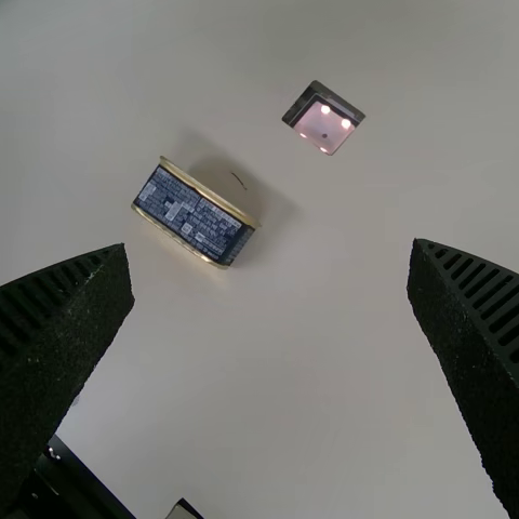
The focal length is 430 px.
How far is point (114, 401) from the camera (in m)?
0.377
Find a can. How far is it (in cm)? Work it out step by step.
Pixel: (195, 214)
Edges: (146, 182), (241, 248)
Size in pixels = sqrt((241 - 146)^2 + (248 - 182)^2) = 116 px
Actual size: about 9.5 cm
Distance = focal length * actual size / size in pixels = 430 * 9.5 / 116 = 35.2 cm
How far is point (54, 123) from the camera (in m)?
0.422
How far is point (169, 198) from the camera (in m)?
0.343
